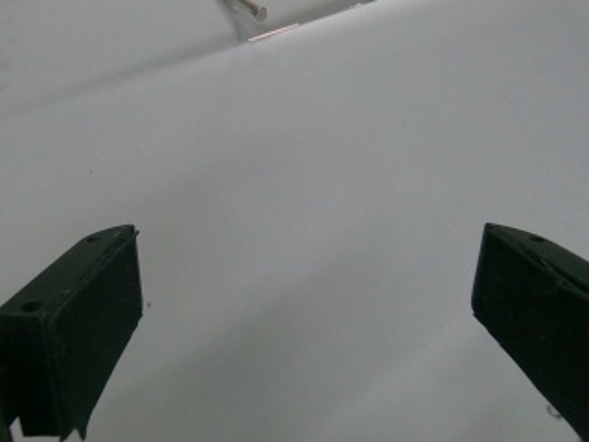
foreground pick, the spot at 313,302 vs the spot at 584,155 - The spot at 313,302.
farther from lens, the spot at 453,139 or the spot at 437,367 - The spot at 453,139.
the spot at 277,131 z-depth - 20 centimetres.
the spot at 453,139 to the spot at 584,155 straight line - 6 centimetres.
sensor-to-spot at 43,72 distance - 22 centimetres.
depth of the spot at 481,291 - 10 centimetres.
